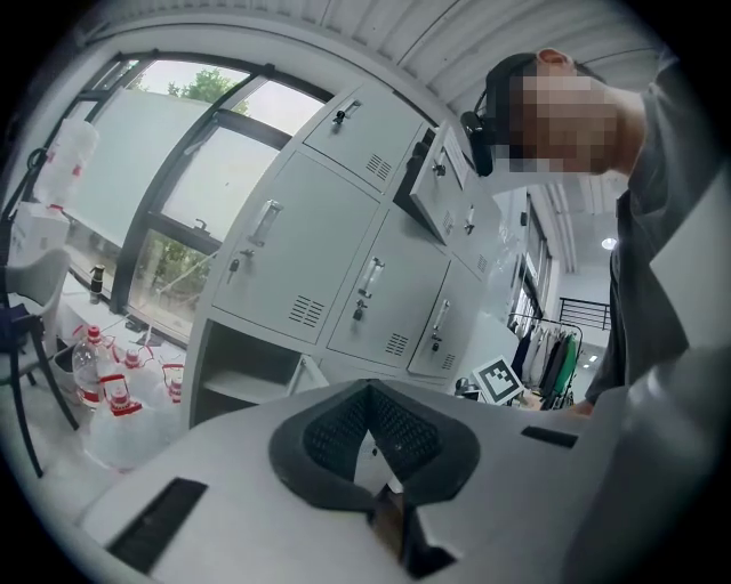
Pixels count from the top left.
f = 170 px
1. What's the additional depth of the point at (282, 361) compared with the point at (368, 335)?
Around 94 mm.
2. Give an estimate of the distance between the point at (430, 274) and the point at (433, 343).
Around 245 mm.
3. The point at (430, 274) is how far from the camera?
Around 547 mm.
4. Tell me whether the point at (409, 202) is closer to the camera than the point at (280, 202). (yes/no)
No.
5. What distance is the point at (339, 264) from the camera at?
Around 424 mm.
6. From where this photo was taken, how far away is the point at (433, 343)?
Around 572 mm.
